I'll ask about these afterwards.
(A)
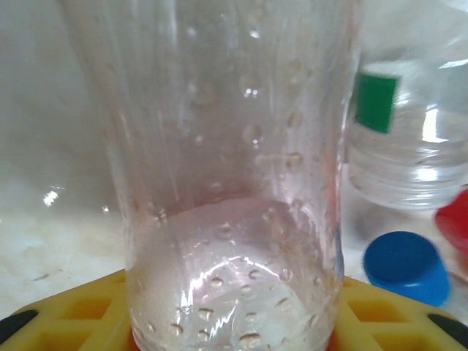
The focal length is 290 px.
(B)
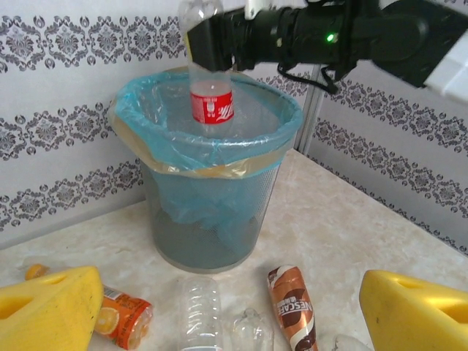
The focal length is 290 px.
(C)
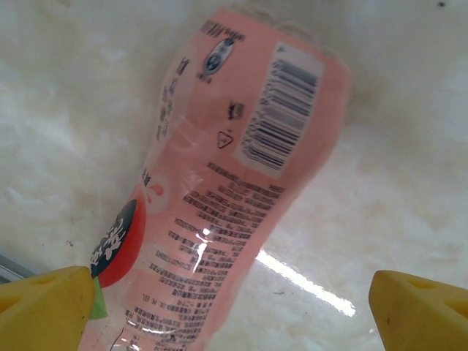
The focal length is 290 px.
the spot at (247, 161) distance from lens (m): 0.088
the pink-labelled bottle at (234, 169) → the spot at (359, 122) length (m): 0.090
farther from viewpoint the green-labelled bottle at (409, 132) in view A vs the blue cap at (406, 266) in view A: blue cap
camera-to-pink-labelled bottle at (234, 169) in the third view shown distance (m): 0.089
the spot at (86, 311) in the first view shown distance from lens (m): 0.072
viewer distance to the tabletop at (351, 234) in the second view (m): 0.634
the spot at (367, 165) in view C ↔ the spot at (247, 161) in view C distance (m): 0.093
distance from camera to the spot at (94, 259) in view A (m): 0.121
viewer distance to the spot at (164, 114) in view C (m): 0.100
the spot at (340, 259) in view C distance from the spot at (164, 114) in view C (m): 0.130
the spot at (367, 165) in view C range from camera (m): 0.152
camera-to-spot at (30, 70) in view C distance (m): 0.149
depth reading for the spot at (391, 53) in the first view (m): 0.119
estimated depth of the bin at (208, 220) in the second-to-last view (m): 0.437
